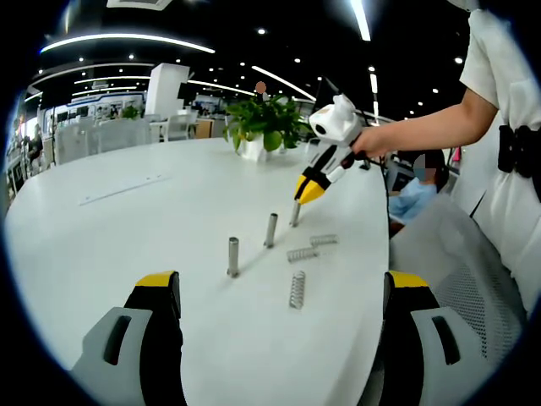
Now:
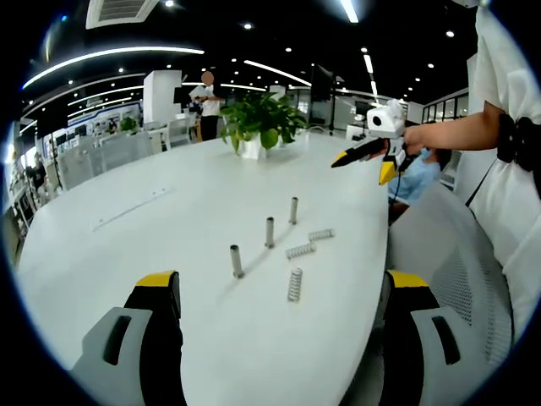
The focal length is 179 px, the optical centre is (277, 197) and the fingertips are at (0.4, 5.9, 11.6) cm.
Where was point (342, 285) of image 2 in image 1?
[347, 293]
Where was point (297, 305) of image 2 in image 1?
[299, 312]
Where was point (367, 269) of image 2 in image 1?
[371, 277]
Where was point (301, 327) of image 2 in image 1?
[304, 336]
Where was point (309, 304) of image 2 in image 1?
[312, 312]
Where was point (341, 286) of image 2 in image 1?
[346, 294]
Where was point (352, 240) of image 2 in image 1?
[356, 248]
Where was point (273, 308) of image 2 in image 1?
[273, 311]
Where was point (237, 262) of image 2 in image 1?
[234, 258]
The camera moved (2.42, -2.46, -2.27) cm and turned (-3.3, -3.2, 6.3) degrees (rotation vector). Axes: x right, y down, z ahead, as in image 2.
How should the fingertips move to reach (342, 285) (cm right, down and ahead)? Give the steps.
In image 1: (347, 293)
Lens distortion: too large to triangulate
Depth by eye ≈ 23.4 cm
Right of the camera ≈ 9.8 cm
Down from the camera ≈ 13.2 cm
From the fingertips = (right, down, depth) − fingertips = (9.8, 13.2, 23.4) − (0.4, 5.9, 11.6) = (9.4, 7.3, 11.8) cm
Is that point where the fingertips would close? no
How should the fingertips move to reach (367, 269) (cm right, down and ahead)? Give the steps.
In image 1: (371, 277)
Lens distortion: too large to triangulate
Depth by eye ≈ 26.0 cm
Right of the camera ≈ 15.2 cm
Down from the camera ≈ 12.2 cm
From the fingertips = (right, down, depth) − fingertips = (15.2, 12.2, 26.0) − (0.4, 5.9, 11.6) = (14.8, 6.3, 14.4) cm
Is that point where the fingertips would close? no
